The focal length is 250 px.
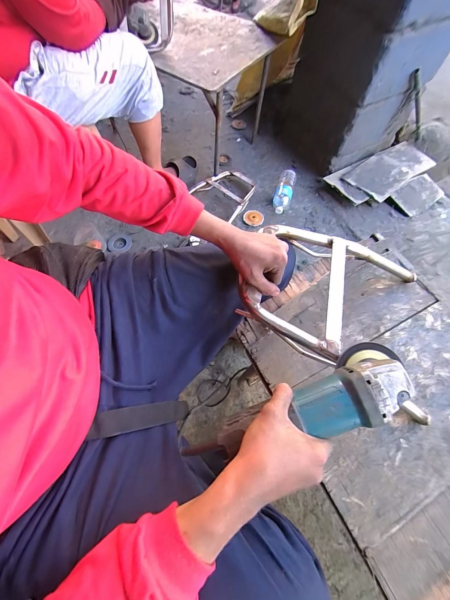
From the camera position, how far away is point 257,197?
119.9cm

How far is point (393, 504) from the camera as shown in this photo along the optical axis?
377 millimetres

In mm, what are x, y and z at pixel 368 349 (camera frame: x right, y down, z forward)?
(210, 72, 360)

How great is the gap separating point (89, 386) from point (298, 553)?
1.042ft

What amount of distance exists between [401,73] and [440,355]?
3.364ft

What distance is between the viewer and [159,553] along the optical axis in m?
0.221

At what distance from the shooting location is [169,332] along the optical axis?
40.0cm

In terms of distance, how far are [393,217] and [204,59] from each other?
999 mm

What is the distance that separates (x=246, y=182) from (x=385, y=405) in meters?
1.165

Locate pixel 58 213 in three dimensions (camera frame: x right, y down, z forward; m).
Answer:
(-0.216, -0.112, 0.319)

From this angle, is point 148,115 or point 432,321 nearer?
point 432,321

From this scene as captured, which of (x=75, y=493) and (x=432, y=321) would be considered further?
(x=432, y=321)

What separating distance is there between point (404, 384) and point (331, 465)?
0.201 metres

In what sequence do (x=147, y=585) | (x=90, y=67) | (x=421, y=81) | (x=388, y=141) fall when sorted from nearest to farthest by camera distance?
(x=147, y=585) < (x=90, y=67) < (x=421, y=81) < (x=388, y=141)

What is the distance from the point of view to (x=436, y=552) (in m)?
0.355

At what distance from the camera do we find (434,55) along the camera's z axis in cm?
88.5

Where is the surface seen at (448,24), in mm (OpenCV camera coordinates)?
(732, -904, 807)

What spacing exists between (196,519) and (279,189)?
3.926 ft

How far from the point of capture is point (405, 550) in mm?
356

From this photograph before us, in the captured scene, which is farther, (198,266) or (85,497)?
(198,266)

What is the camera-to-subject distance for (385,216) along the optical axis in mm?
1100

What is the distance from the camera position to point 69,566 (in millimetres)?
251

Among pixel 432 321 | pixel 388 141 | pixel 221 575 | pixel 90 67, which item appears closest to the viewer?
pixel 221 575
